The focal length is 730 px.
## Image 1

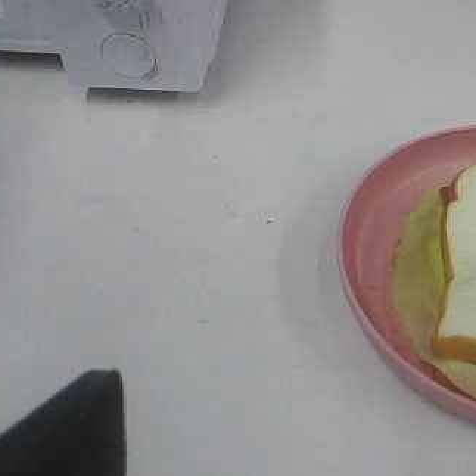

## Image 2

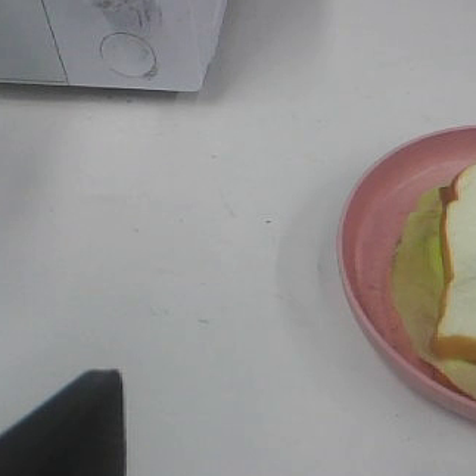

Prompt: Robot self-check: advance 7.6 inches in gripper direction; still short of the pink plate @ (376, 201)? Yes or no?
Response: Yes.

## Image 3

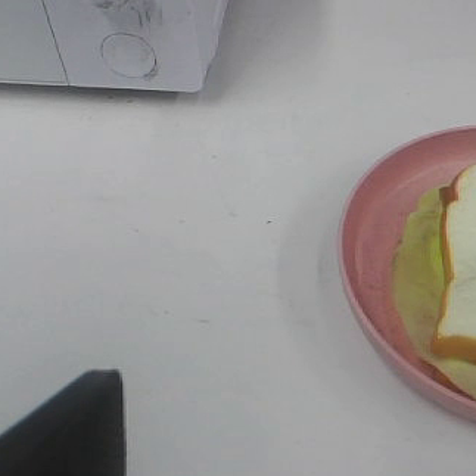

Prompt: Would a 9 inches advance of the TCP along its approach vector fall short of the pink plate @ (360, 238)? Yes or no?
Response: Yes.

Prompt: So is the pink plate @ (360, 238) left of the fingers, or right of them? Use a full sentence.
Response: Aligning the TCP with the pink plate @ (360, 238) requires a shift to the right.

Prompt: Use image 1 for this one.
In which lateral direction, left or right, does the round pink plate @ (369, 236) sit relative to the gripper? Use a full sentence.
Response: To reach the round pink plate @ (369, 236), the hand has to go right.

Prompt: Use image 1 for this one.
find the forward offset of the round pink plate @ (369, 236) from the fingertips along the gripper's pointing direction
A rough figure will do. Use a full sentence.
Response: In the gripper's forward direction, the gap from the tips to the round pink plate @ (369, 236) measures 12 inches.

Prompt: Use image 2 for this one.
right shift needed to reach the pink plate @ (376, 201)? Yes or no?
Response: Yes.

